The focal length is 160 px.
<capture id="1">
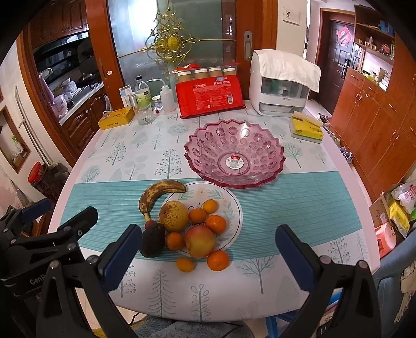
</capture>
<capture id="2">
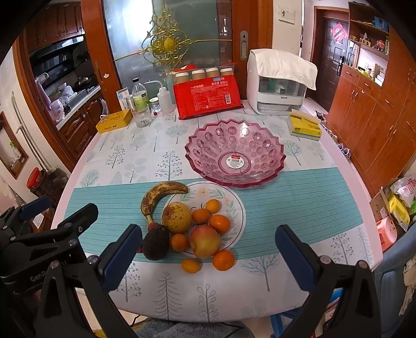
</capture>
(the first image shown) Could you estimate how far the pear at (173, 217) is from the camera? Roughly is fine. Estimated at 0.32 m.
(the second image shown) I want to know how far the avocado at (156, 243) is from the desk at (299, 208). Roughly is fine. roughly 0.36 m
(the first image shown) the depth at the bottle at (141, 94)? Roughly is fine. The bottle at (141, 94) sits about 0.63 m away.
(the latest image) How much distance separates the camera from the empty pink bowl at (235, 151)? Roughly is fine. Approximately 0.50 m.
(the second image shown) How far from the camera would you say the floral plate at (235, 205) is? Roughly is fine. Maybe 0.39 m.
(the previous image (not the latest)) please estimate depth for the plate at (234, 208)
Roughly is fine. Estimated at 0.38 m.
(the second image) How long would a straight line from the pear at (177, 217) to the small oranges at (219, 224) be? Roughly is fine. About 0.09 m.
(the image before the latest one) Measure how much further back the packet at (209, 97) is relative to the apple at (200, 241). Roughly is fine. 0.32 m more distance.
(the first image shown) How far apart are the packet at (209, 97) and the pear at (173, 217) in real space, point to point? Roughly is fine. I get 0.50 m.
